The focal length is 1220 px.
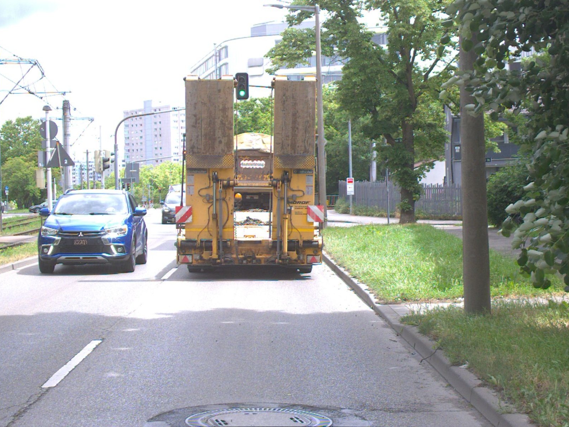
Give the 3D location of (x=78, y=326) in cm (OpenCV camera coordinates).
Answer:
(-235, 128, 1387)

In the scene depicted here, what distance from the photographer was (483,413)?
836 cm

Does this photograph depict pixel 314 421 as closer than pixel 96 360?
Yes

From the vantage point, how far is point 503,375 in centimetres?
893

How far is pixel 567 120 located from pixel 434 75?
114 feet

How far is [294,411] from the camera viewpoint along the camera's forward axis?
27.8 ft

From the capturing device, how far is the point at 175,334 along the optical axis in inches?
519

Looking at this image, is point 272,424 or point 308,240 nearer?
point 272,424

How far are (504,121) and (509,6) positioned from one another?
96 centimetres

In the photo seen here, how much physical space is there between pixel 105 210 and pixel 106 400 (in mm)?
16802

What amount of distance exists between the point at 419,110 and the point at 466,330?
34.2 meters

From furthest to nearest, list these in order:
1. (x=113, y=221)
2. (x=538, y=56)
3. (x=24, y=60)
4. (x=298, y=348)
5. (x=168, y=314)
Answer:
(x=24, y=60) > (x=113, y=221) > (x=168, y=314) > (x=298, y=348) > (x=538, y=56)

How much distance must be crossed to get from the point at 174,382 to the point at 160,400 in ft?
3.00

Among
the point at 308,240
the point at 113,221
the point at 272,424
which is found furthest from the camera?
the point at 113,221

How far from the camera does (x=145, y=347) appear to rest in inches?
470

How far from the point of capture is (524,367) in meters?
9.19

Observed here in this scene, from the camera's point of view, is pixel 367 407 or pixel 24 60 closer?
pixel 367 407

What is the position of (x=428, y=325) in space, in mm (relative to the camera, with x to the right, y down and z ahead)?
(1475, 1134, 12498)

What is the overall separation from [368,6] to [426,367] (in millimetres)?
36914

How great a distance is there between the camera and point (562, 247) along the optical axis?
937cm

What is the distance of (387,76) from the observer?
46338 mm

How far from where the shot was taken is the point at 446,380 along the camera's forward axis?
390 inches

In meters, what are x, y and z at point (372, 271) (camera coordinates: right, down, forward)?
(1.45, 0.95, 19.99)
